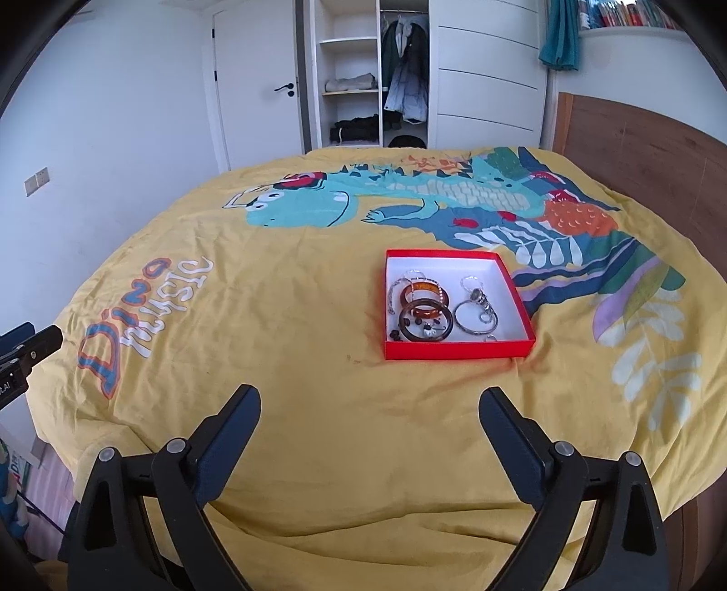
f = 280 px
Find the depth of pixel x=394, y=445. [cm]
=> Approximately 26.8 cm.
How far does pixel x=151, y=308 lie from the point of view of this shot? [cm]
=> Approximately 42.9 cm.
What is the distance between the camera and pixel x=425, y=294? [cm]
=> Approximately 44.5 cm.
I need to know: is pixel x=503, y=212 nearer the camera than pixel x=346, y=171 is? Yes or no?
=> Yes.
